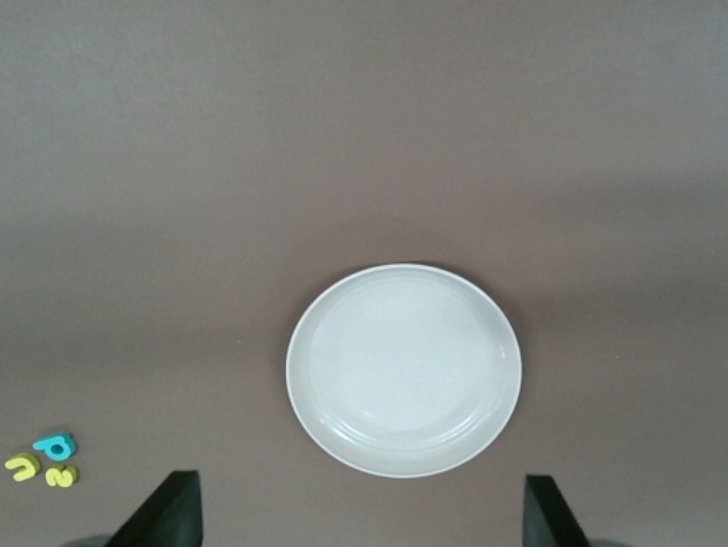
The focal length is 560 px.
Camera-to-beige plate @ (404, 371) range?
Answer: Around 19 in
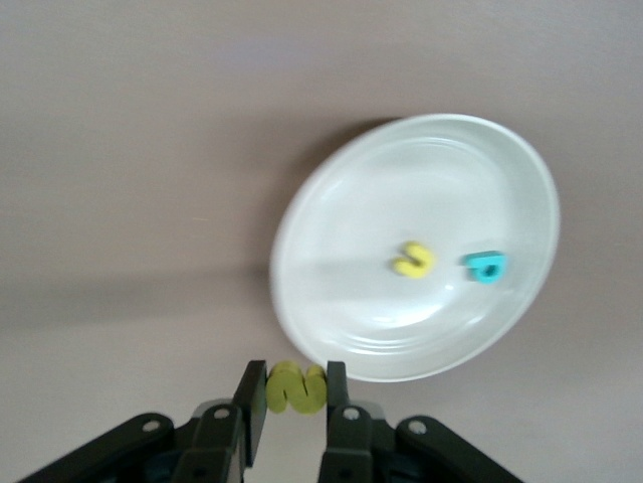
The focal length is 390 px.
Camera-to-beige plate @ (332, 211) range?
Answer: Around 10 in
